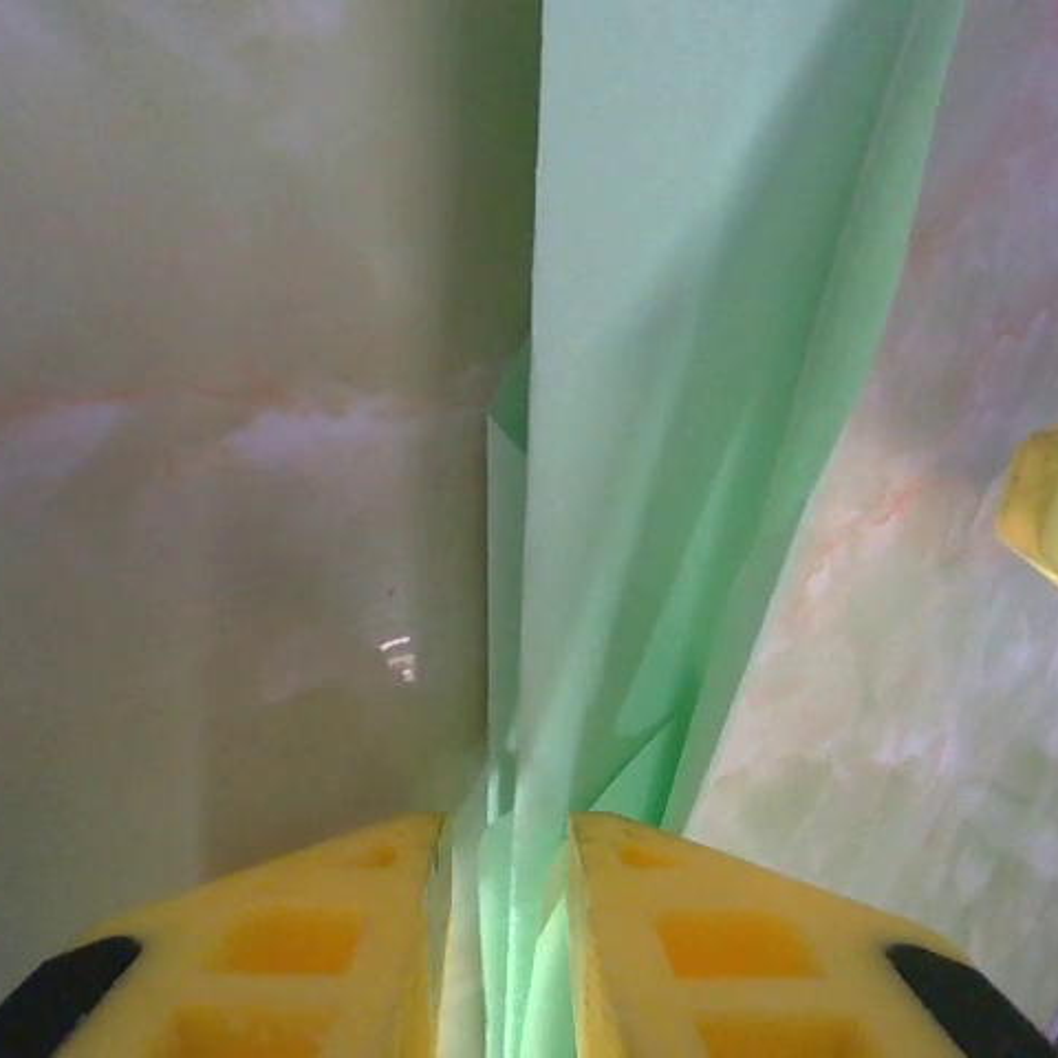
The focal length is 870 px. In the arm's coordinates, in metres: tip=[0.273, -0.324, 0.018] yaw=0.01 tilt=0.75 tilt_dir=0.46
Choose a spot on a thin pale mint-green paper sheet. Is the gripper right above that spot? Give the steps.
Thin pale mint-green paper sheet: at (730, 155)
Where the gripper would land: (481, 782)
Error right in the picture ~ 0.036 m
Error up in the picture ~ 0.072 m
Picture right, in the arm's axes = (cos(yaw), sin(yaw)) = (cos(0.01), sin(0.01)) = (1.000, 0.010)
Picture up, in the arm's axes = (-sin(yaw), cos(yaw)) = (-0.010, 1.000)
Move = error right * picture right + error up * picture up = 0.036 * (1.000, 0.010) + 0.072 * (-0.010, 1.000) = (0.035, 0.072) m
New position = tip + move = (0.273, -0.324) + (0.035, 0.072) = (0.308, -0.252) m
Length of the move = sqrt(0.035**2 + 0.072**2) = 0.080 m
Lined up (within 0.02 m)? 0.080 >= 0.02, so no
